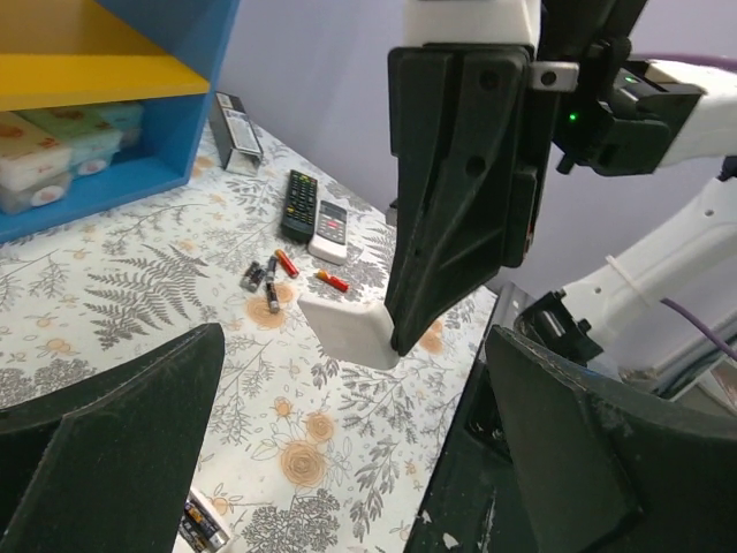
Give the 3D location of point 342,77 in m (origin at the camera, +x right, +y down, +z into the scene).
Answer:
(-0.029, -0.353, 0.782)

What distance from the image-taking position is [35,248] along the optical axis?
414mm

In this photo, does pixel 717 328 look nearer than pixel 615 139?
No

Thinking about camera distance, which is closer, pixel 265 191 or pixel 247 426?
pixel 247 426

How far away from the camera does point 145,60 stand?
1.557 ft

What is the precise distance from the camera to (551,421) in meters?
0.101

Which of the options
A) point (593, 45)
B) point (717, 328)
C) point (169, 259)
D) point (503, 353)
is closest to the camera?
point (503, 353)

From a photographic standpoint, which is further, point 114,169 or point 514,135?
point 114,169

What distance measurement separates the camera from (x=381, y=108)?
776mm

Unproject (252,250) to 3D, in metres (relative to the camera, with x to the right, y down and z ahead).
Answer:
(-0.132, -0.037, 0.558)

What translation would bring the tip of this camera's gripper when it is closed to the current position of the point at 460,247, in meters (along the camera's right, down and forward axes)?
(0.046, -0.033, 0.050)

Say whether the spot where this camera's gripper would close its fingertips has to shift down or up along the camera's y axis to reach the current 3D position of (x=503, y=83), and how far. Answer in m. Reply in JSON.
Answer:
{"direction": "up", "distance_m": 0.093}

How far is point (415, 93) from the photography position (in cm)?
18.7

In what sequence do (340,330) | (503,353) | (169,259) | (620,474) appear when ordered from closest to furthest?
1. (620,474)
2. (503,353)
3. (340,330)
4. (169,259)

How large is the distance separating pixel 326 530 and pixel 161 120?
1.621 ft

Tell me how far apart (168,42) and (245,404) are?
0.413m

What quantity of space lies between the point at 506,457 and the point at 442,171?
41.2cm

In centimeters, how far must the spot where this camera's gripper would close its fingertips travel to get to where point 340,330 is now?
3.1

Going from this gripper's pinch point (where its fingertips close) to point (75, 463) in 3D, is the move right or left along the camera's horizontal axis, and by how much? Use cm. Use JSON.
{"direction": "left", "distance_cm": 4.5}

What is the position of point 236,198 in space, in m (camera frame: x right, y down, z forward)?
(-0.170, -0.113, 0.624)

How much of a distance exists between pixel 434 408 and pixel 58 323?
14.78 inches

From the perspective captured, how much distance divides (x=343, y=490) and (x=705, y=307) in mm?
616

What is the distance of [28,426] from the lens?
0.066 metres

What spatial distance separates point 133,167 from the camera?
545 millimetres

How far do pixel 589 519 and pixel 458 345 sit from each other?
0.538 metres

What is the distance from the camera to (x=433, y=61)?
0.180 meters

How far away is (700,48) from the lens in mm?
585
